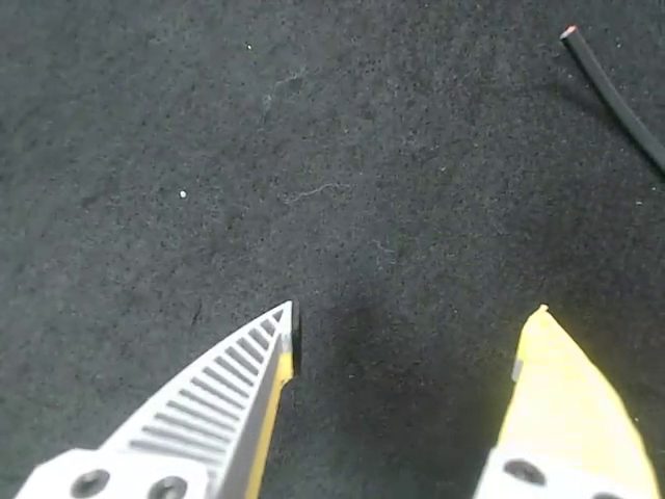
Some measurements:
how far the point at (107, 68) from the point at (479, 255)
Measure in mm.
about 140 millimetres
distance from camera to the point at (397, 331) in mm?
about 156 millimetres
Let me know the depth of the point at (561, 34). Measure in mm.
about 169 millimetres
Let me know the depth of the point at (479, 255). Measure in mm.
about 160 millimetres
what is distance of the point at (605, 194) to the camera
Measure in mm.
about 164 millimetres
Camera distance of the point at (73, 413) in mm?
about 148 millimetres
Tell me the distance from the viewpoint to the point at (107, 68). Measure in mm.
about 160 millimetres
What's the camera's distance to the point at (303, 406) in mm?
about 152 millimetres
